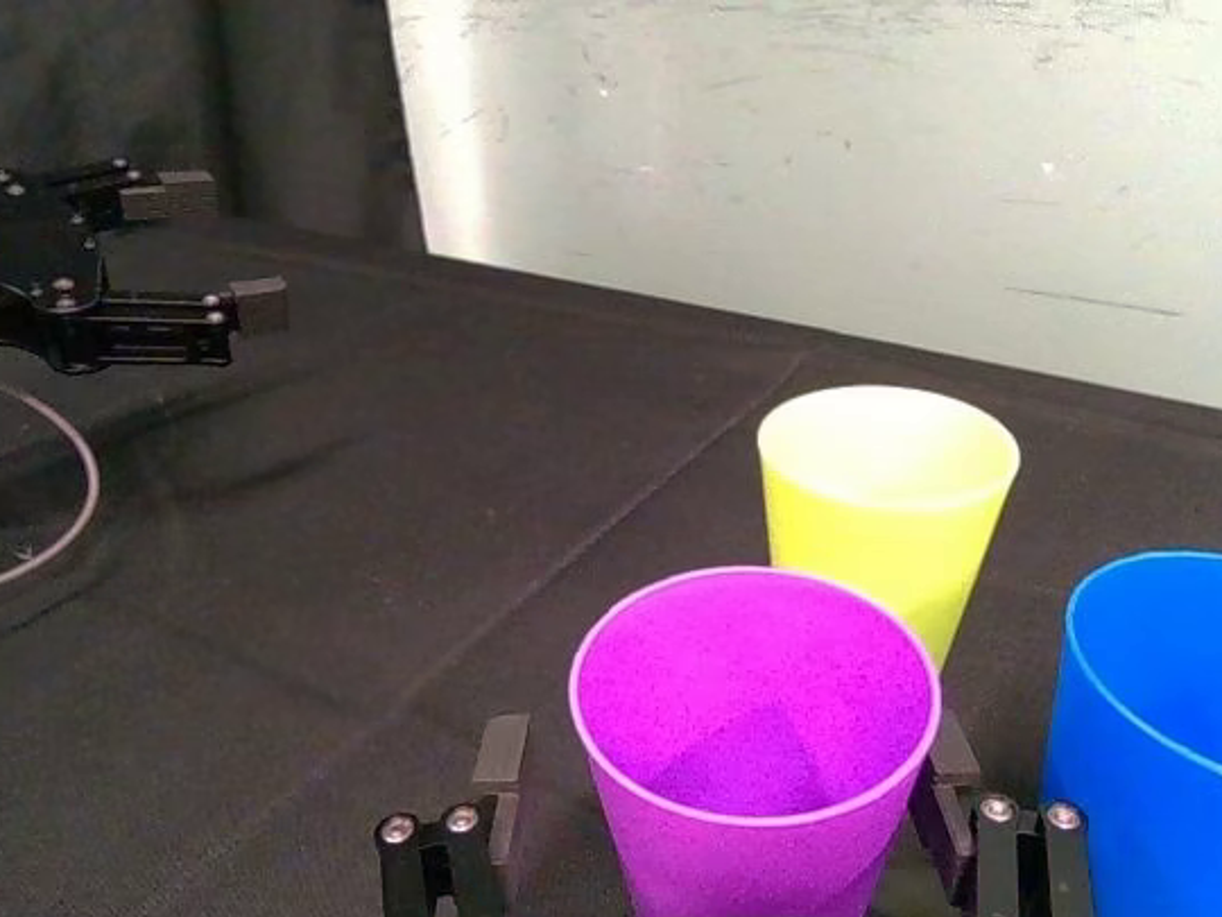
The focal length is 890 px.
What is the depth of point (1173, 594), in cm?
18.2
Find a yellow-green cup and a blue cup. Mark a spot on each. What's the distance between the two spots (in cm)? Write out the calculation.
Yellow-green cup: at (888, 481), depth ≈ 25.0 cm
Blue cup: at (1214, 723), depth ≈ 19.2 cm
Gap in the image plane ≈ 8.1 cm
Depth gap = 25.0 - 19.2 = 5.8 cm
Total distance = √(gap in the image plane² + depth gap²) = √(8.1² + 5.8²) = 10.0 cm
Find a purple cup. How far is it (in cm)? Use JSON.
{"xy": [756, 707], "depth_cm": 20.5}
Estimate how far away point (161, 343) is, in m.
0.296
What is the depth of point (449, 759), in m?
0.250
